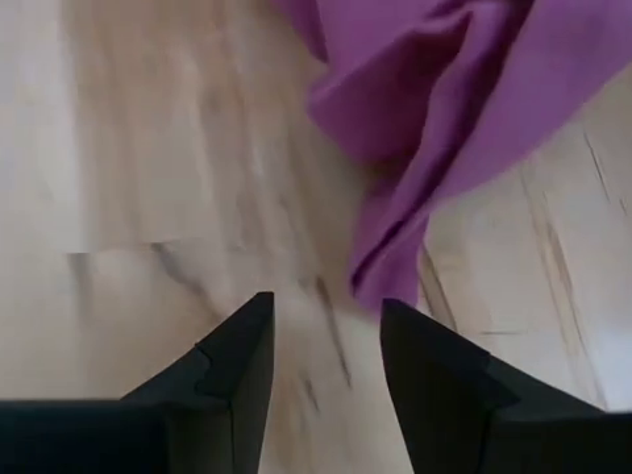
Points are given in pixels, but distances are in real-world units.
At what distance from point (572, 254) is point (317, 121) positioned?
10.7 centimetres

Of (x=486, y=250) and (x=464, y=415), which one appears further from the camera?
(x=486, y=250)

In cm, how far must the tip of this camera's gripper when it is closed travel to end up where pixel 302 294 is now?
1.5

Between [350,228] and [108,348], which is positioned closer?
[108,348]

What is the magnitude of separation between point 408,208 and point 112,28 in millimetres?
104

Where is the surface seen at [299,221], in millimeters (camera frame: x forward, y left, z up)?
(128, 5, 5)

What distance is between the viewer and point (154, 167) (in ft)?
0.386

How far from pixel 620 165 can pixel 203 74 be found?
0.173m

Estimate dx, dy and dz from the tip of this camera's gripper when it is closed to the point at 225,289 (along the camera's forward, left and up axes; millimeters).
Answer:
(6, 28, 5)

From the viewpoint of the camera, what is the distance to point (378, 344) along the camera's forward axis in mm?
127

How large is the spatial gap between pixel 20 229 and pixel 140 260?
0.099 ft

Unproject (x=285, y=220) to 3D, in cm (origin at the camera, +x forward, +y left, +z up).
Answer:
(12.6, 0.9, 0.5)

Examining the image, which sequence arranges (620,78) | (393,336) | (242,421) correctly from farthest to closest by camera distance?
(620,78) → (393,336) → (242,421)

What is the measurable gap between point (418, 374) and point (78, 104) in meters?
0.112

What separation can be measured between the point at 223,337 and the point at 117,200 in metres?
0.058

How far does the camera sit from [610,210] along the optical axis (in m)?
0.176

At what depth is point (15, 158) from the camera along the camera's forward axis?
0.348 ft

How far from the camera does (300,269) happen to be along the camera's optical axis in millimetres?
124

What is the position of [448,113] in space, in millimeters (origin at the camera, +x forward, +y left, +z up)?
(106, -32, 30)

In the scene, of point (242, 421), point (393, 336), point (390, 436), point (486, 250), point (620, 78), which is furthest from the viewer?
point (620, 78)

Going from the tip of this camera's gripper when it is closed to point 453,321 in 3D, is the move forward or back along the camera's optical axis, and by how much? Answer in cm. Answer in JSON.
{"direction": "forward", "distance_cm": 2.8}

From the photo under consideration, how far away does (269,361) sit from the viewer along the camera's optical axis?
0.288 ft

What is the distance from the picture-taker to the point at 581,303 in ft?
0.517

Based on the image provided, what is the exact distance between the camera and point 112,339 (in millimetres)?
103

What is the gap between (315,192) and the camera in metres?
0.133

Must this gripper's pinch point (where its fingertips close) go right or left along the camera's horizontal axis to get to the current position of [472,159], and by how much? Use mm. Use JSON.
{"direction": "right", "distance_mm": 37}
